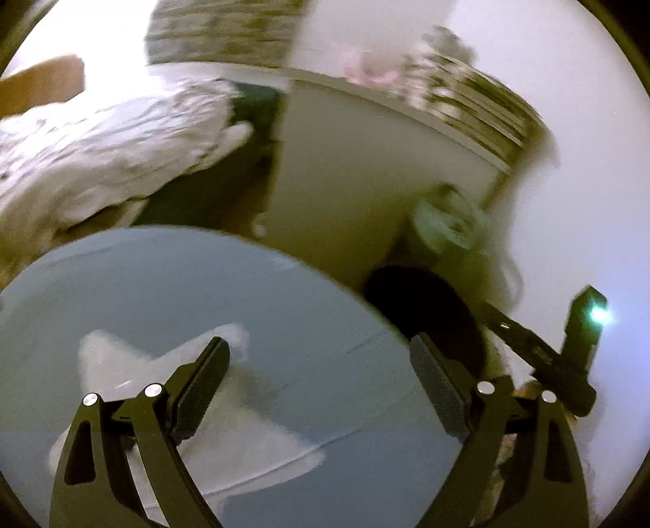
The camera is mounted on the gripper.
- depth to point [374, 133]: 48.6 centimetres
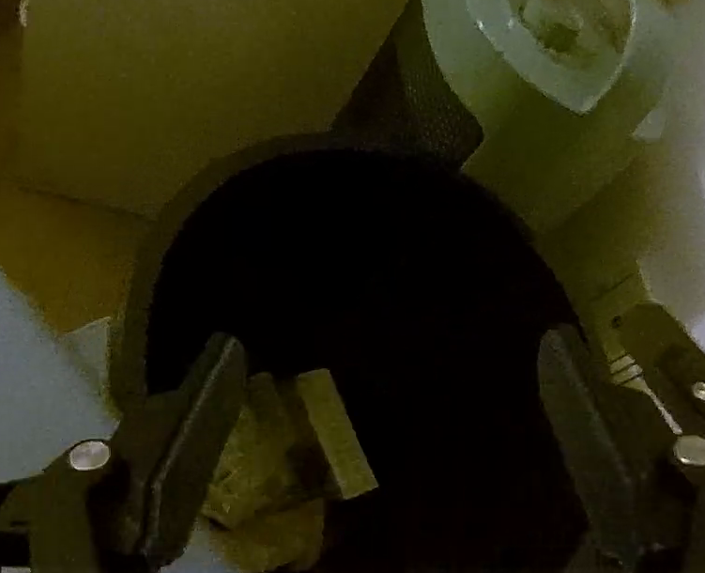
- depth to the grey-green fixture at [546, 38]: 30.6 centimetres
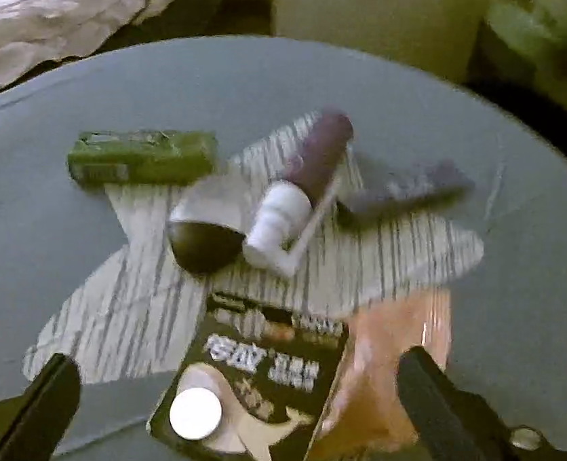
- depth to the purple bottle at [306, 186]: 20.1 centimetres
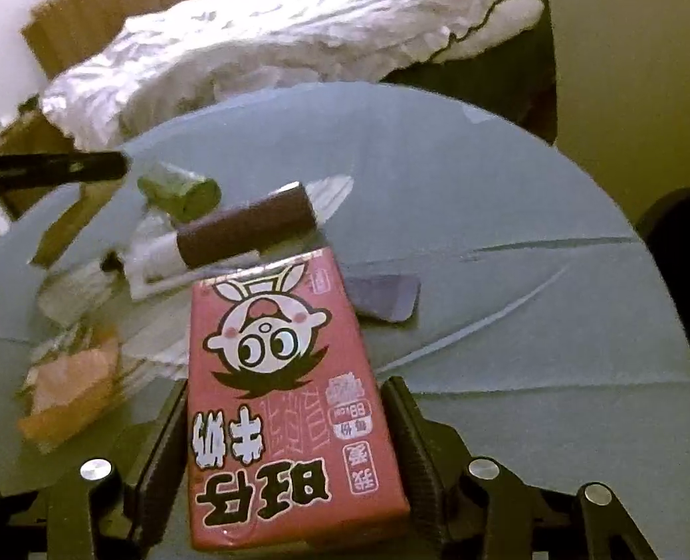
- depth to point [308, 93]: 32.4 centimetres
